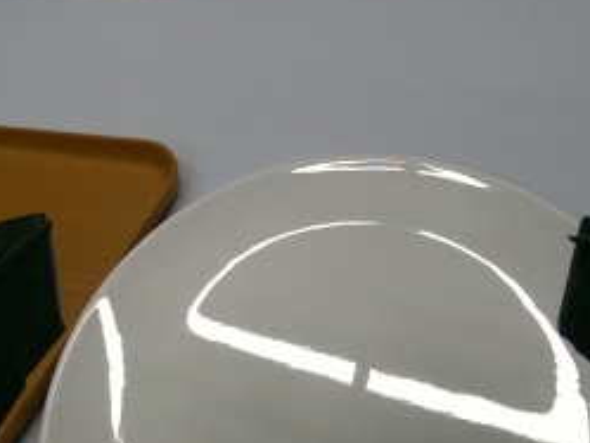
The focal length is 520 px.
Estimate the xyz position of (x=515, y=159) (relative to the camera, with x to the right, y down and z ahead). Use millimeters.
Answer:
(102, -29, 246)

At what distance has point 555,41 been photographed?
1.011ft

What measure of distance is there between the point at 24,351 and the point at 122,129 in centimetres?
26.4

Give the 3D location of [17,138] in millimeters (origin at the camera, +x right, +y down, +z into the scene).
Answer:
(-175, -52, 312)

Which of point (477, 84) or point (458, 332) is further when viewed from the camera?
point (477, 84)

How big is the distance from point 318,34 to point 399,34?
0.182ft

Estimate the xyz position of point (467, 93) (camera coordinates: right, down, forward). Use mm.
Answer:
(94, -70, 286)

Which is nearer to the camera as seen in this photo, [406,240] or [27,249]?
[27,249]

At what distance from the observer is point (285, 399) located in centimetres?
17.6

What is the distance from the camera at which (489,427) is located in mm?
159

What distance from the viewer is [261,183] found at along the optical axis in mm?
234

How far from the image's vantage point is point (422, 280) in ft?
0.65

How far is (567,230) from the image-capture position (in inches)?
7.63

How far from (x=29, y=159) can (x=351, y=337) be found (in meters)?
0.23

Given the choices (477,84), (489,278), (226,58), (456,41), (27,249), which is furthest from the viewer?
(226,58)

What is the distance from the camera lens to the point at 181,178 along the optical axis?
0.28m

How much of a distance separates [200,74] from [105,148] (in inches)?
3.80

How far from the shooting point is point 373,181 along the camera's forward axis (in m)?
0.23

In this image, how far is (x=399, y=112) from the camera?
28.5 centimetres

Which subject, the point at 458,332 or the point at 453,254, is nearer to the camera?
the point at 458,332

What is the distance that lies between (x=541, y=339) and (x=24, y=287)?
159 mm

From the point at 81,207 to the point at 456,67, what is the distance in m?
0.23

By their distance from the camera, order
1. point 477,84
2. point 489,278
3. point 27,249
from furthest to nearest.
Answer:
point 477,84 > point 489,278 > point 27,249
